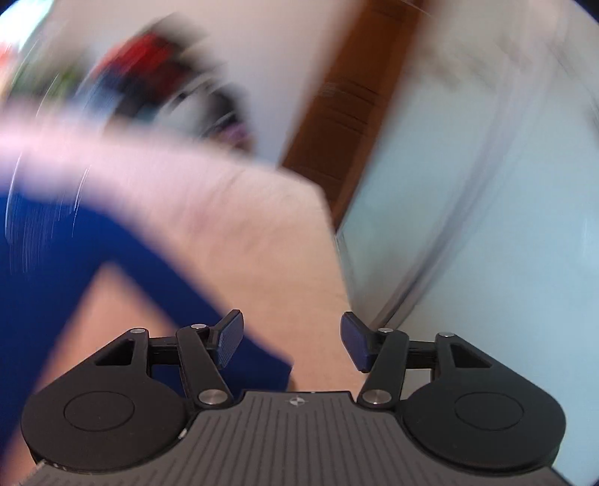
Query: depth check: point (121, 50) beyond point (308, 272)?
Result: yes
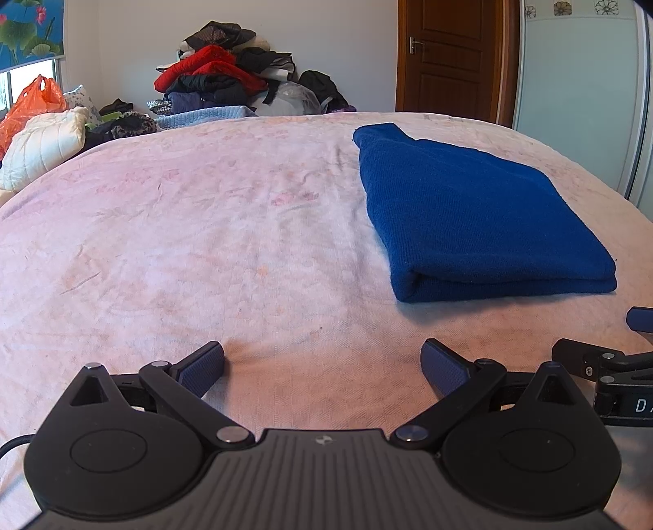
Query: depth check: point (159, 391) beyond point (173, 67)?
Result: no
